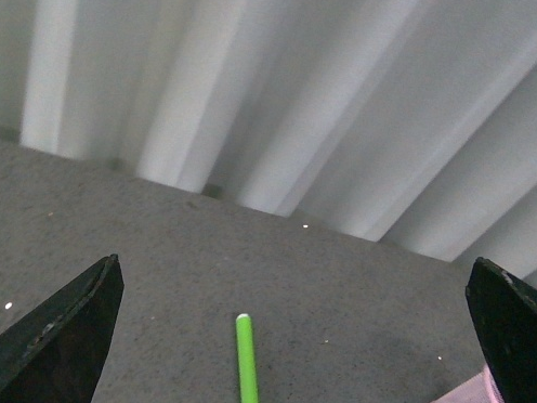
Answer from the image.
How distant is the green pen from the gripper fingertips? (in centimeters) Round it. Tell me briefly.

Straight-line range from the fingertips to the green pen: 37cm.

